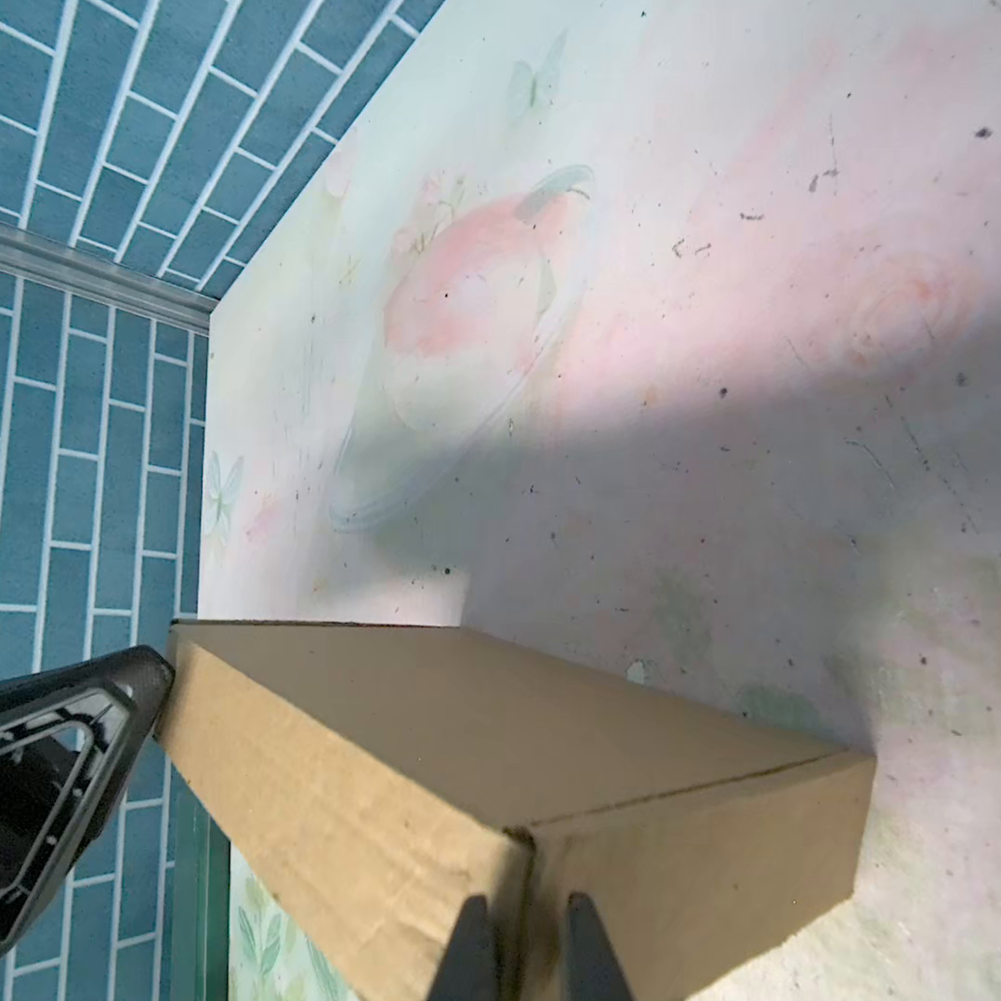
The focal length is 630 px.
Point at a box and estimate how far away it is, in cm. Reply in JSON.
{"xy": [415, 768], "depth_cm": 12.0}
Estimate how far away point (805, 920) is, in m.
0.164
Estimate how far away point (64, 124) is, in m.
0.523
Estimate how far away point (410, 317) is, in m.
0.402
